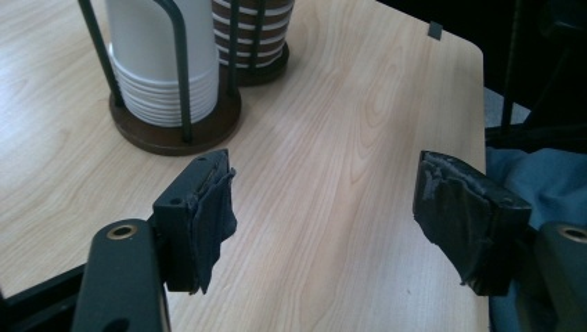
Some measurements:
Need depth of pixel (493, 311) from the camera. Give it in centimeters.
22.8 cm.
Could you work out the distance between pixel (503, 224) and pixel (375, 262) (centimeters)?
16.7 cm.
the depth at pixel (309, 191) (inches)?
9.7 in.
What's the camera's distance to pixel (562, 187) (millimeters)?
286 mm.
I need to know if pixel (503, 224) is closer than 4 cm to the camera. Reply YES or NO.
NO.
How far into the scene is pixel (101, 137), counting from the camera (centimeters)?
23.4 cm.
